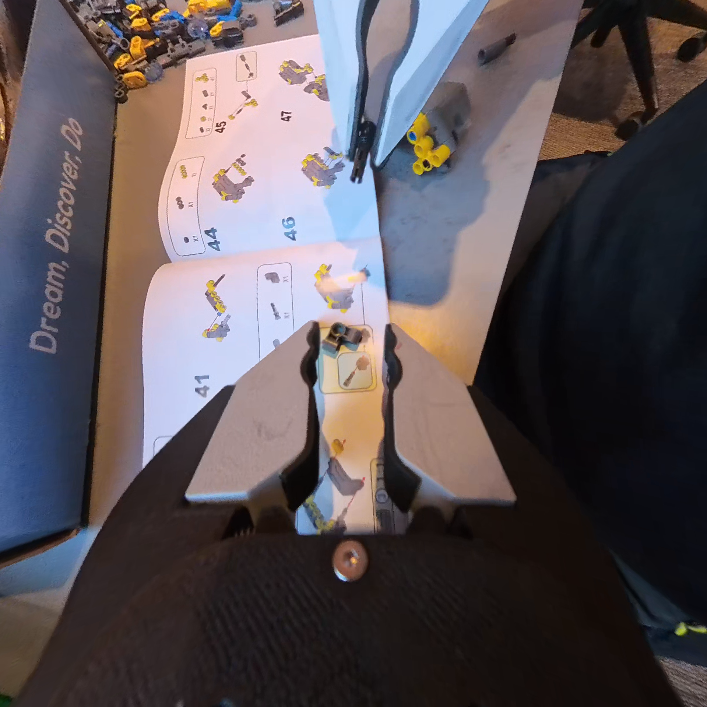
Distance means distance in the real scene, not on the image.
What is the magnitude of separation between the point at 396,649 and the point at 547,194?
0.32 meters

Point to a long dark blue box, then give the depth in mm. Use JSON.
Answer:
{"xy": [49, 267], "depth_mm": 149}

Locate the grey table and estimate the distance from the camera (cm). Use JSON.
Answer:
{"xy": [424, 237], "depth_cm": 17.1}

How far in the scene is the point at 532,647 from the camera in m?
0.04

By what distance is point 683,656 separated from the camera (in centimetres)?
23.4

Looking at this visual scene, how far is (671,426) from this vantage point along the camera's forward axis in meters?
0.13

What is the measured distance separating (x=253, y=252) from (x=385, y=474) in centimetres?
14.4

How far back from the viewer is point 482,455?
0.236 ft

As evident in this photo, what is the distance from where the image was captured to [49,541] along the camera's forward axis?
0.13 metres

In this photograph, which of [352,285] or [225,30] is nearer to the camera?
[352,285]

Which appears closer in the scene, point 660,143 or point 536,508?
point 536,508

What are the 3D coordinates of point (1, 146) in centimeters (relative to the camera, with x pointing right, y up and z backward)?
(-23.6, 13.9, -19.9)

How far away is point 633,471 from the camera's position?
14.7cm

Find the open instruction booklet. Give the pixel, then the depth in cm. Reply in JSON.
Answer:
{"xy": [245, 214], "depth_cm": 17.1}

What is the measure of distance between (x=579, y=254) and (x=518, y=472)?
171 mm

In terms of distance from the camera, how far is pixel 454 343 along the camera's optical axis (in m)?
0.15

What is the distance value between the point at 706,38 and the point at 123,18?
1.63 metres

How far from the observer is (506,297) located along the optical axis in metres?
0.23

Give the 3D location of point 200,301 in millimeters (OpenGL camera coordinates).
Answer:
(-76, 26, -148)

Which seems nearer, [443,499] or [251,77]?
[443,499]

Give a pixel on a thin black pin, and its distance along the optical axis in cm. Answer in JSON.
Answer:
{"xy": [361, 153], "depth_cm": 11.8}
